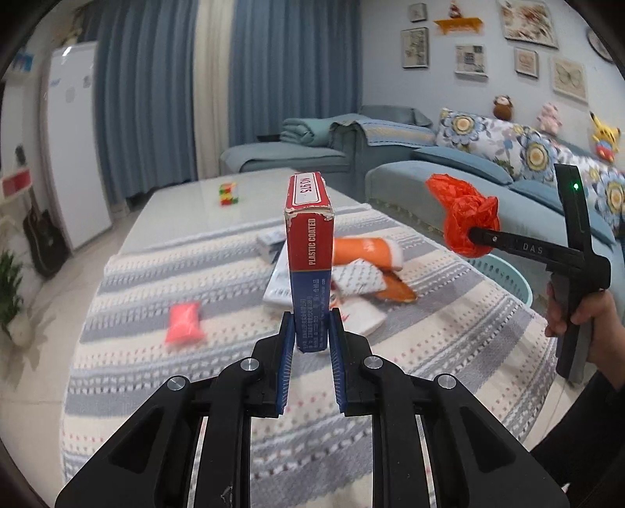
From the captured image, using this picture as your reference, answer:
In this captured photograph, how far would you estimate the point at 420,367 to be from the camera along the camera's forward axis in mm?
231

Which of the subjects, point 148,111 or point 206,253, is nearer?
point 206,253

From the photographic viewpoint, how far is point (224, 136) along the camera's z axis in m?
1.962

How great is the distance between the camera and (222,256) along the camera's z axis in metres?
0.433

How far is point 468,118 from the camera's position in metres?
1.137

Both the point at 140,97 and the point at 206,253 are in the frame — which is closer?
the point at 206,253

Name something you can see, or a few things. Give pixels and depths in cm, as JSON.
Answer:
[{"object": "long blue fabric sofa", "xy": [416, 187], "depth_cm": 103.6}, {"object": "bench", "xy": [449, 332], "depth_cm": 27.0}]

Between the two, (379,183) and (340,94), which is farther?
(340,94)

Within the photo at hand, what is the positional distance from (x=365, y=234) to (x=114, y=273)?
54.9 centimetres

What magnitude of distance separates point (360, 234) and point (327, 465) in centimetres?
43.9

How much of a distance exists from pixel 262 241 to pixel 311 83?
236.6cm

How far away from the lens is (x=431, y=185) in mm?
287

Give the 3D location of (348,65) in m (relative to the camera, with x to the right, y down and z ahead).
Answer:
(0.397, -2.148, 2.024)

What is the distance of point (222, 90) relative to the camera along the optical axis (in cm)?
170.7

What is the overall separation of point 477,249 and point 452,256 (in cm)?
21.9

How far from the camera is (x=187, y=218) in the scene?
0.614m

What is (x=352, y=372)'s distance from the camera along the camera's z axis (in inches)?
2.93

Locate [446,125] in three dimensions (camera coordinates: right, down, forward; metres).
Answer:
(0.919, -0.916, 1.279)
